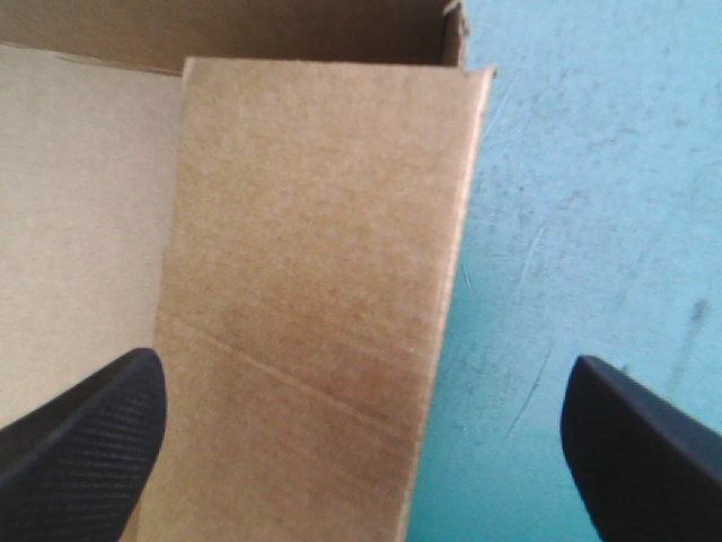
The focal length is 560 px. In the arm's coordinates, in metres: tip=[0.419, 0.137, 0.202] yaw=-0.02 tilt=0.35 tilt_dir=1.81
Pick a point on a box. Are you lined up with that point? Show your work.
Box: at (291, 309)
Spot straight below the gripper: (368, 379)
Gap right in the picture ≈ -0.020 m
Gap up in the picture ≈ 0.015 m
Picture right, in the arm's axes = (cos(yaw), sin(yaw)) = (cos(-0.02), sin(-0.02)) = (1.000, -0.020)
Picture up, in the arm's axes = (-sin(yaw), cos(yaw)) = (0.020, 1.000)
Move = gap right × picture right + gap up × picture up = -0.020 × (1.000, -0.020) + 0.015 × (0.020, 1.000) = (-0.020, 0.015) m
New position = tip + move = (0.419, 0.137) + (-0.020, 0.015) = (0.399, 0.152) m
Length of the move = √((-0.020)² + 0.015²) = 0.025 m
Lined up (within 0.02 m)? 0.025 ≥ 0.02, so no
